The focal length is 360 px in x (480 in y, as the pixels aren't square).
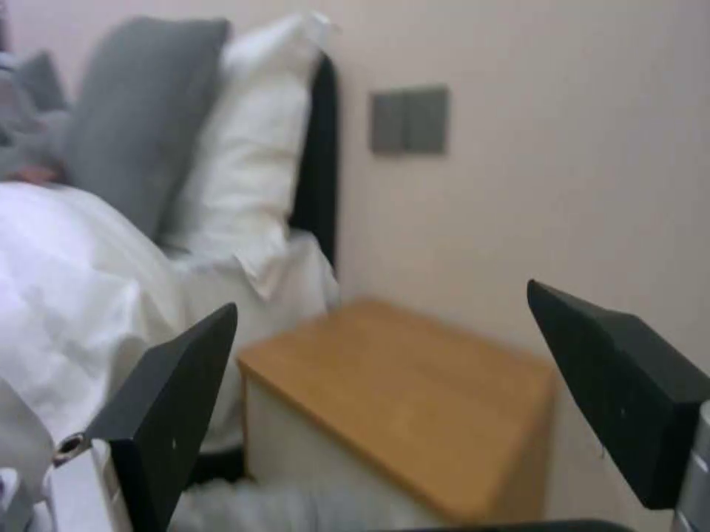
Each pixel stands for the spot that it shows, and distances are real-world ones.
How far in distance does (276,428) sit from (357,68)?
552 millimetres

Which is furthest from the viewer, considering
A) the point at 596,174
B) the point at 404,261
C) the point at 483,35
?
the point at 404,261

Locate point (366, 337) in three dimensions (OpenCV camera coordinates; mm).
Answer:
(19, 89, 618)

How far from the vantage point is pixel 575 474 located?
0.570 m

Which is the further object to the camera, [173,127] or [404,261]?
[404,261]

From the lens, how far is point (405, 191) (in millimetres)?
711

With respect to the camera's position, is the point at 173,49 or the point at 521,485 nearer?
the point at 521,485

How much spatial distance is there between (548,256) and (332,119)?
0.473 m

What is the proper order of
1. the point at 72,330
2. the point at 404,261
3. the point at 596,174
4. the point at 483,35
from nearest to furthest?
the point at 72,330
the point at 596,174
the point at 483,35
the point at 404,261

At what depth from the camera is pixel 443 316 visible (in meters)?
0.689

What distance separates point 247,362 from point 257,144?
1.083 ft

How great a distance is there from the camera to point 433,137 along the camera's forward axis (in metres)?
0.656

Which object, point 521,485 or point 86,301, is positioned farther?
point 521,485

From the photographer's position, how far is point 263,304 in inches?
26.74

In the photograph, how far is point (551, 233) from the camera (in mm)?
551

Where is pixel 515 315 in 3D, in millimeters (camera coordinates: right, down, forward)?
(269, 59, 601)

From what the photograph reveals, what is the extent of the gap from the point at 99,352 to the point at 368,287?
0.536 meters

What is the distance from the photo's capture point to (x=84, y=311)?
0.350m

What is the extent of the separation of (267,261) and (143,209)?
216 millimetres

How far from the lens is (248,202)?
683mm

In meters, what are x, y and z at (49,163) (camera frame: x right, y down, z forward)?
(-0.507, -0.130, 0.590)

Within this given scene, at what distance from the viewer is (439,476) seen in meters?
0.356

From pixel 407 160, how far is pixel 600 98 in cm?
31.6
